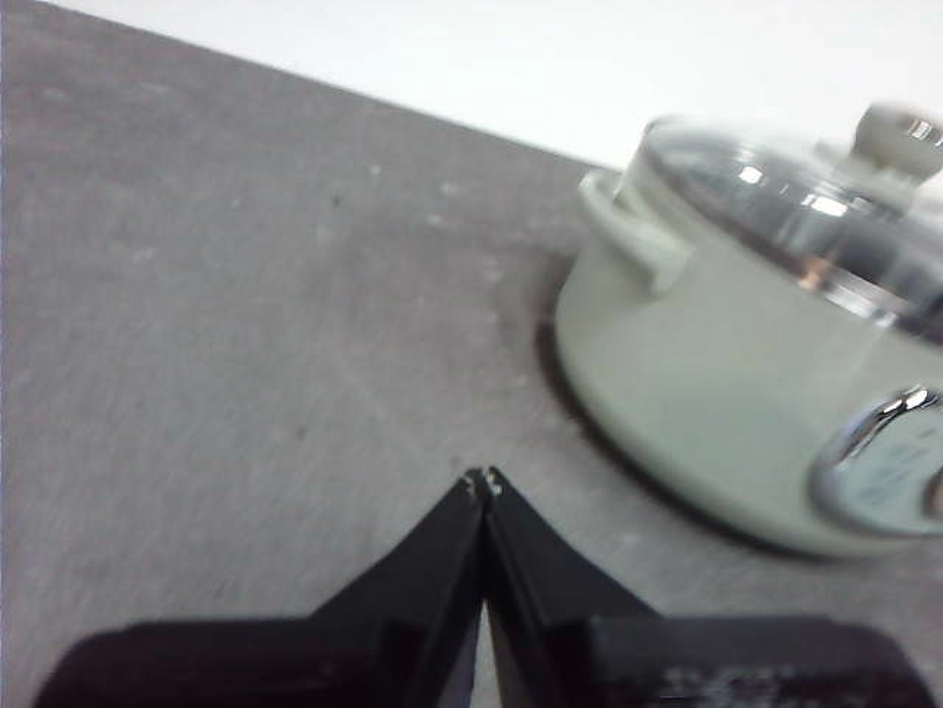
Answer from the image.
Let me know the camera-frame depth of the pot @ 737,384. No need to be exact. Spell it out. twenty-nine centimetres
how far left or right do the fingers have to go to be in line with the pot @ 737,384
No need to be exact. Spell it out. right: eleven centimetres
